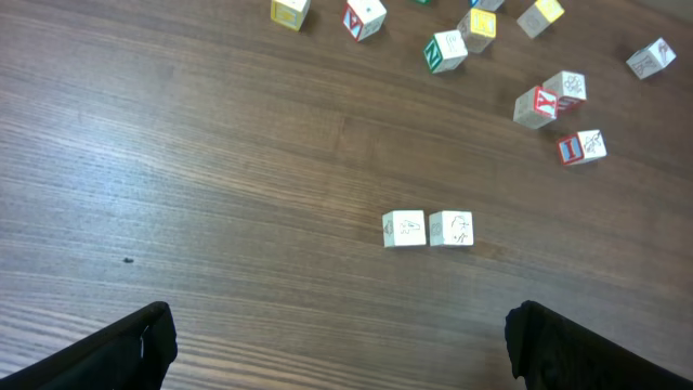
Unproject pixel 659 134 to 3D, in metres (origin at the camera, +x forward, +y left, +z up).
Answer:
(0.435, -0.392, 0.077)

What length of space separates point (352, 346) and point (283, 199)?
0.464 feet

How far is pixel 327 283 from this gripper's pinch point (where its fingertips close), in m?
0.219

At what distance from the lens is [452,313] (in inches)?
12.95

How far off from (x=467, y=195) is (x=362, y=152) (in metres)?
0.117

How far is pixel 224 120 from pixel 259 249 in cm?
12.1

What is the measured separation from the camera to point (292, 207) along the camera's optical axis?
0.317m

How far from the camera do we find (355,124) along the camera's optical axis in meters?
0.347

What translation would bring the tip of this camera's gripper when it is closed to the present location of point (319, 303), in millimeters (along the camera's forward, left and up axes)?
(210, 22, -60)

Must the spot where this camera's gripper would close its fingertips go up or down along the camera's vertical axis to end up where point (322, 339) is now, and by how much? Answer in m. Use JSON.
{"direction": "down", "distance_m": 0.089}

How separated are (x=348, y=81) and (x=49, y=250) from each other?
29.3 centimetres

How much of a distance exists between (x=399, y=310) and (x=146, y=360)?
262mm

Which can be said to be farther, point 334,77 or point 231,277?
point 334,77

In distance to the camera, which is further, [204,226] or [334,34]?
[334,34]

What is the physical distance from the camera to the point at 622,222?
0.394 m

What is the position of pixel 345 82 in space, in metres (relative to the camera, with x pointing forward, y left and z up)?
(0.353, 0.001, 0.114)

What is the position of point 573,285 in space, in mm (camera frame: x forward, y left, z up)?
(364, -237, -93)

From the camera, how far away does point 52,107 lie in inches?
11.41

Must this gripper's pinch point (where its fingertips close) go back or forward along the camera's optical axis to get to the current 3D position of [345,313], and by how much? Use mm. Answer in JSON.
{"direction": "forward", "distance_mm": 213}

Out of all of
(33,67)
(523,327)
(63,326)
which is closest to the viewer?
(523,327)

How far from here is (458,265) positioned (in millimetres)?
340

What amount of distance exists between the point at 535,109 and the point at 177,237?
0.365 meters

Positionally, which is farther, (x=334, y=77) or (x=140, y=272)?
(x=334, y=77)

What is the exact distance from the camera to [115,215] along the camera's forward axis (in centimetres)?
28.4

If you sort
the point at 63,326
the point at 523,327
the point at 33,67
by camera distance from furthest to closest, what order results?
1. the point at 33,67
2. the point at 63,326
3. the point at 523,327

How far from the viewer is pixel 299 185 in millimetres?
322

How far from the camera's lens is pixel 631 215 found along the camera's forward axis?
0.399 m
